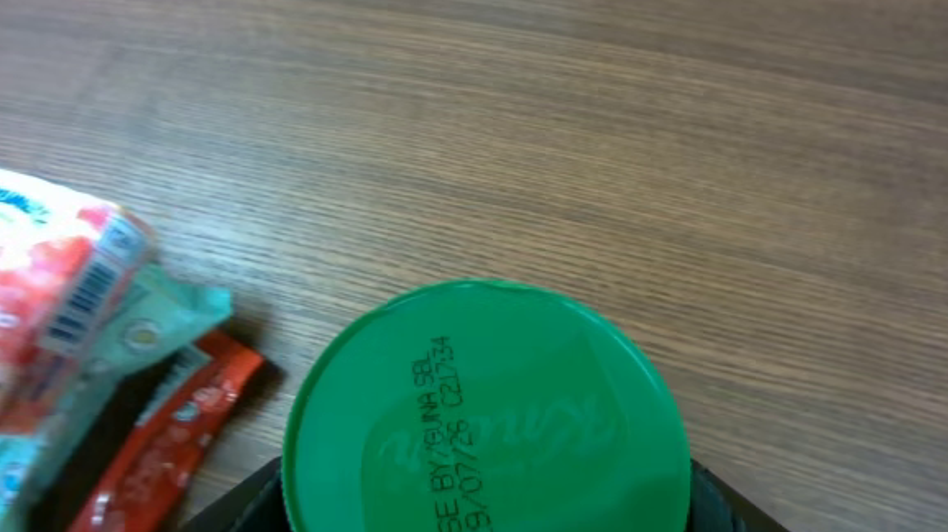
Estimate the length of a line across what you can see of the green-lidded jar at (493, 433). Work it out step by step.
Actual size ≈ 6.3 cm
Opposite edges: (286, 433), (684, 433)
Size in pixels = 684 - 286 = 398 px
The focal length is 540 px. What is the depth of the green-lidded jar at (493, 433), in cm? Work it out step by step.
Depth = focal length · actual size / size in pixels = 540 · 6.3 / 398 = 8.5 cm
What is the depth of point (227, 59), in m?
0.27
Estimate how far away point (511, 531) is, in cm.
7.7
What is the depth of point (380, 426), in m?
0.08
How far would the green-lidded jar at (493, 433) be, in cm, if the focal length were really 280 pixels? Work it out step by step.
Depth = focal length · actual size / size in pixels = 280 · 6.3 / 398 = 4.4 cm
